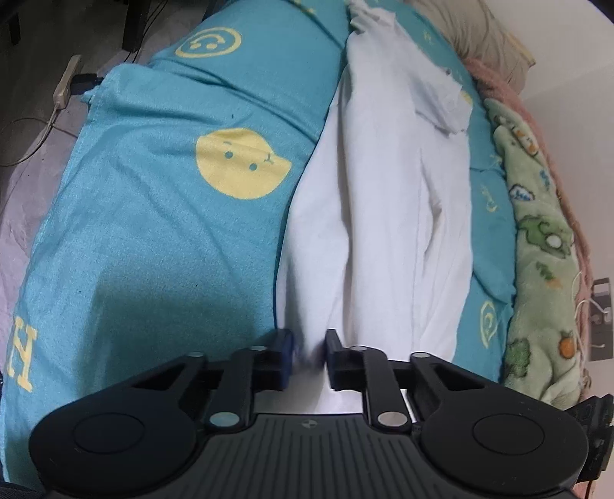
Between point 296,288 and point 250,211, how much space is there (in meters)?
0.064

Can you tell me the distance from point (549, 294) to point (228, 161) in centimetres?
59.6

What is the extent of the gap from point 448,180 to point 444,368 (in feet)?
1.069

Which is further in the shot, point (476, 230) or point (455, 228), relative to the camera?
point (476, 230)

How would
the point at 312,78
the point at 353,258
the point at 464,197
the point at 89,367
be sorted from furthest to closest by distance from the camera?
the point at 464,197 → the point at 312,78 → the point at 353,258 → the point at 89,367

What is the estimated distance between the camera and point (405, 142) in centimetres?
25.4

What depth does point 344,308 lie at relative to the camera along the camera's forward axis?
18.1cm

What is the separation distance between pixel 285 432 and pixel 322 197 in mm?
169

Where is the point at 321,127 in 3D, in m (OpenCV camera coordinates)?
(0.011, -0.127, 0.236)

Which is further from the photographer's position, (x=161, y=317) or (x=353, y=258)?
(x=353, y=258)

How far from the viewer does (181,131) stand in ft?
0.566

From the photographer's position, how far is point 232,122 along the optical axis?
0.193 meters

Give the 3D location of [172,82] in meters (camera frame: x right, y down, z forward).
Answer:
(-0.111, -0.150, 0.176)

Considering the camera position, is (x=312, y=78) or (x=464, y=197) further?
(x=464, y=197)

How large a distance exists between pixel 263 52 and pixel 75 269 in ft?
0.891

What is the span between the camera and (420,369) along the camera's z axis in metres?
0.085

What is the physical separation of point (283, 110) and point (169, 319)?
0.608 feet

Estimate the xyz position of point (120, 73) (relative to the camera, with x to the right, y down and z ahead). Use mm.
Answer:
(-149, -153, 148)

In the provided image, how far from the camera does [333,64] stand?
0.938 ft

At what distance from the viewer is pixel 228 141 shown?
0.610 ft

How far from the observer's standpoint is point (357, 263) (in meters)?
0.183

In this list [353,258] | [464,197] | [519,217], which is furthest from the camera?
[519,217]

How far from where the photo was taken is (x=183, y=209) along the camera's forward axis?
0.164 m
